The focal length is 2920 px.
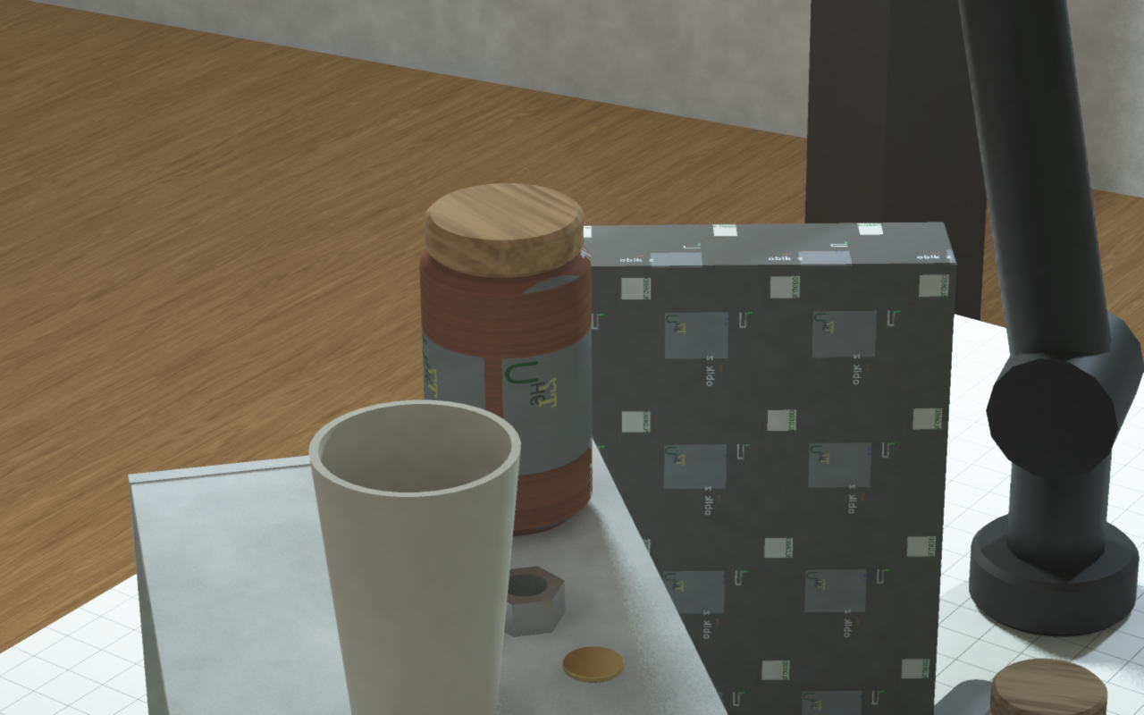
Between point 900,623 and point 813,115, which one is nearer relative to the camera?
point 900,623

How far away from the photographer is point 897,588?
148.5 centimetres

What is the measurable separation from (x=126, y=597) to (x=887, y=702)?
468 millimetres

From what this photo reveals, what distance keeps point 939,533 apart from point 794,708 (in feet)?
0.41

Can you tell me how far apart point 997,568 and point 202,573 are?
677mm

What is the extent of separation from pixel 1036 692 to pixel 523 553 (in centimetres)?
37.9

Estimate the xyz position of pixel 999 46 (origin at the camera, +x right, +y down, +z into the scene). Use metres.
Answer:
(0.226, -0.164, 1.541)

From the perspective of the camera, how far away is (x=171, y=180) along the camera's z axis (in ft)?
14.89

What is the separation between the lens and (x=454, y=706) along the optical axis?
972 mm

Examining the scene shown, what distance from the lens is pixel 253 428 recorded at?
148.09 inches

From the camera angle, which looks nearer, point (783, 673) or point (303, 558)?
point (303, 558)

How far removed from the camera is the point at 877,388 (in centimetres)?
143.6

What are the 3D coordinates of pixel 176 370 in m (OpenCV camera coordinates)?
(-0.531, 0.017, 3.920)

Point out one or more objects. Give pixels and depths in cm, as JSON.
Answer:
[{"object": "cup", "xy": [418, 552], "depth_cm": 93.7}, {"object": "coin", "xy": [593, 664], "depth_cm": 103.6}]

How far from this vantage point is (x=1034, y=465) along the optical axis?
1.62 m

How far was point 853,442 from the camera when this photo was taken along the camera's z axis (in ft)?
4.75

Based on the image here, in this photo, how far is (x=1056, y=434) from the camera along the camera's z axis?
5.279ft

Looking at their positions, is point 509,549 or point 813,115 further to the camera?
point 813,115
